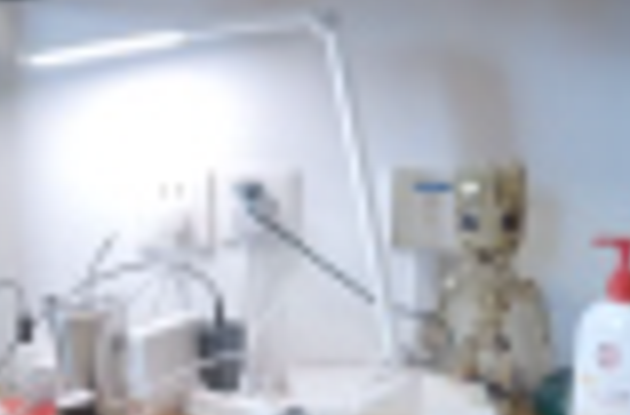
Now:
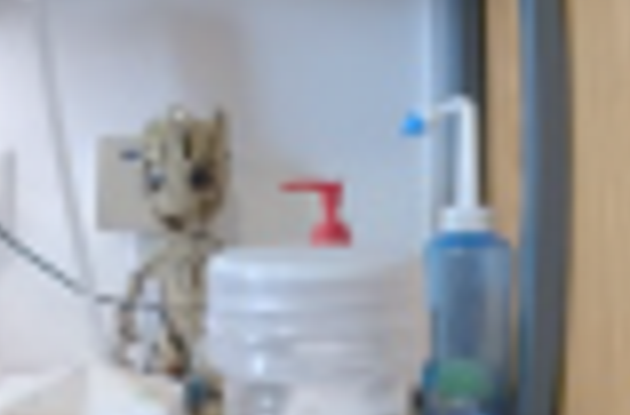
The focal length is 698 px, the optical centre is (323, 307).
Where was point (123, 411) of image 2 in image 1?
[455, 412]
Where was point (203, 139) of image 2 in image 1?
[511, 189]
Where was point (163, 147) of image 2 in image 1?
[480, 193]
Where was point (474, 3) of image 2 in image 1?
out of view
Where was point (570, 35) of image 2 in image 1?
out of view
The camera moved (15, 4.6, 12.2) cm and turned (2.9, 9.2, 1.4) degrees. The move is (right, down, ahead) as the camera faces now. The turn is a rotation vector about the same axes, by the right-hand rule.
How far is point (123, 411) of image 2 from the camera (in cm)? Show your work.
In image 1: (455, 412)
Lens distortion: too large to triangulate
Depth by eye ~ 43.5 cm
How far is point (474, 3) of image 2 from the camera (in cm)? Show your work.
In image 1: out of view, so can't triangulate
Depth by eye ~ 59.1 cm
